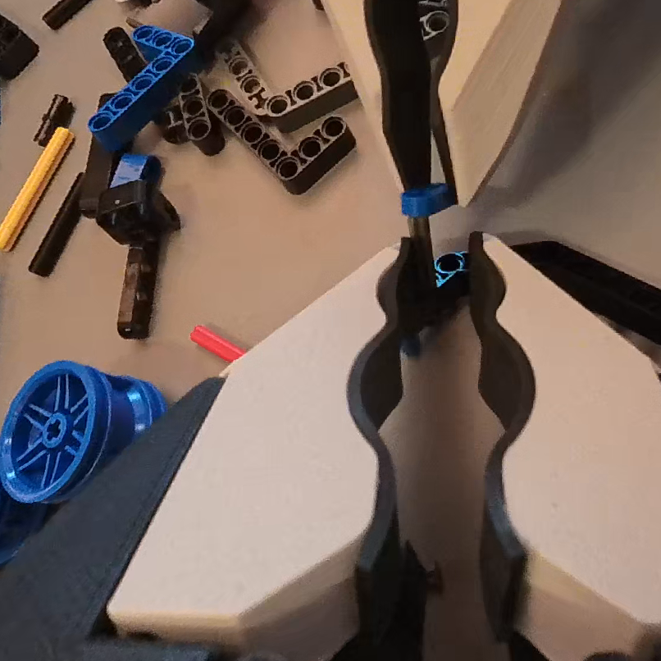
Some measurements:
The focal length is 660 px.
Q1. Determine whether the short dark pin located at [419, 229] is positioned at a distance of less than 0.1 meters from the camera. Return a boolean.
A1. false

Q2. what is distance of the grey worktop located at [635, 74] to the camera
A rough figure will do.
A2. approx. 0.16 meters

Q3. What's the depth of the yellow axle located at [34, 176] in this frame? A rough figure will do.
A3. approx. 0.21 meters

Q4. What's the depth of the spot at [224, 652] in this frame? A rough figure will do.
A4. approx. 0.07 meters

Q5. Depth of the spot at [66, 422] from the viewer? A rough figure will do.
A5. approx. 0.16 meters

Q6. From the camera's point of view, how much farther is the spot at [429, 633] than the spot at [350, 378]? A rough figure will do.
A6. approx. 0.04 meters

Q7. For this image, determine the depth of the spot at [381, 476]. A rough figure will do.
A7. approx. 0.08 meters

